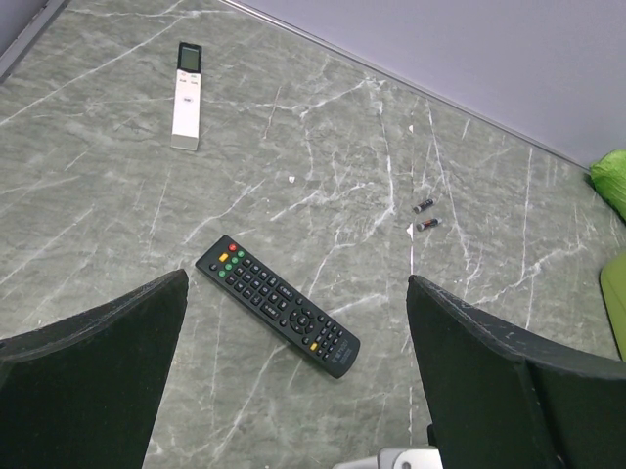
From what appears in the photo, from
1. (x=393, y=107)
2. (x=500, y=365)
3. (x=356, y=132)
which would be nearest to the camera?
(x=500, y=365)

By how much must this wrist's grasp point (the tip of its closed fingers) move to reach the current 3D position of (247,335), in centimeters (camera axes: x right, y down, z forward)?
(-5.8, 8.1, 23.3)

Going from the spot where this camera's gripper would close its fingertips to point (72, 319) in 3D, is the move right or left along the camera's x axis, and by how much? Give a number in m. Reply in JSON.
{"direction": "left", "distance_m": 0.054}

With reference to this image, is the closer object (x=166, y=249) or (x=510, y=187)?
(x=166, y=249)

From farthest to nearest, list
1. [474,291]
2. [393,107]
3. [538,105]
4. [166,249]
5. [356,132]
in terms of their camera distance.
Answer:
[538,105], [393,107], [356,132], [474,291], [166,249]

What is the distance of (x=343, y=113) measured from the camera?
57.7cm

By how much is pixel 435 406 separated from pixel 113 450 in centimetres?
8.9

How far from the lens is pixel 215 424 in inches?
13.33

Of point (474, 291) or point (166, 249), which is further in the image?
point (474, 291)

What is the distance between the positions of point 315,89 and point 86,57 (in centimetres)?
30.2

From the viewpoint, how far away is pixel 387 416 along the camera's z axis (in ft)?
1.31

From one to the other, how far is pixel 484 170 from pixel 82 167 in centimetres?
59.1

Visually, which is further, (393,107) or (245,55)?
(393,107)

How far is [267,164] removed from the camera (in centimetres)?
48.3

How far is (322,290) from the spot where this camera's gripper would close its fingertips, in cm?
29.0

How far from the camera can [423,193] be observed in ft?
1.86

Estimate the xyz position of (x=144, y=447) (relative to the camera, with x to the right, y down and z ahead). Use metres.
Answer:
(-0.050, 0.063, 0.113)

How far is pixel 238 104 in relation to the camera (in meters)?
0.51

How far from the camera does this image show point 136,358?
0.350 feet

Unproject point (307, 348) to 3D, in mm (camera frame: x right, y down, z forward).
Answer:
(-4, 109, 376)

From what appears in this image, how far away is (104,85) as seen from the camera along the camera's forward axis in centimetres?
44.5

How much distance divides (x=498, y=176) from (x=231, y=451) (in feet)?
1.92

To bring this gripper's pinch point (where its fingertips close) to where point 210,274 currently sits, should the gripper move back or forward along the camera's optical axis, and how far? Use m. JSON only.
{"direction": "forward", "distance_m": 0.231}

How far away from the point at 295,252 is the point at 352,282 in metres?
0.08

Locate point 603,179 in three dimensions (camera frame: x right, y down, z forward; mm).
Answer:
(559, -110, 723)

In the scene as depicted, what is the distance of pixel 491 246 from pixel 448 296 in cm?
50.9

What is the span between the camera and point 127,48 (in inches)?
18.94
